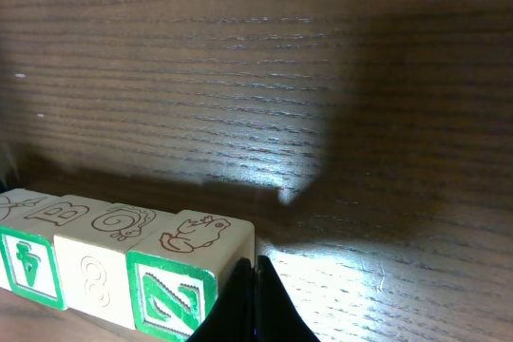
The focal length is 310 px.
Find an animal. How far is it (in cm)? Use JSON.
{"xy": [198, 234], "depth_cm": 9.4}
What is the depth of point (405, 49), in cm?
7.6
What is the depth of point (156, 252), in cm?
8.5
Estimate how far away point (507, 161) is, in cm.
7.5
